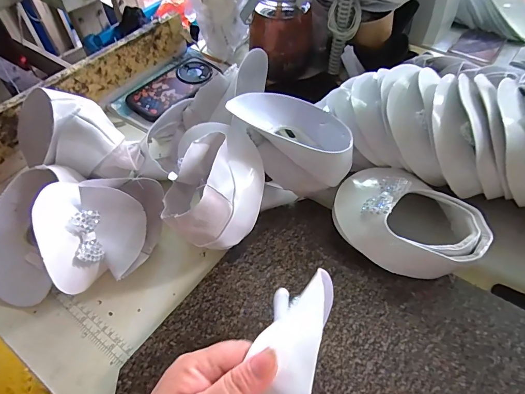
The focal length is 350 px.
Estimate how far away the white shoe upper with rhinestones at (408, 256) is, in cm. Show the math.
Opposite edges: (338, 187), (479, 260)
Actual size ≈ 18.3 cm
Size in the image = √((479 - 338)² + (260 - 187)²) = 159 px
Distance = focal length · actual size / size in the image = 350 · 18.3 / 159 = 40.3 cm
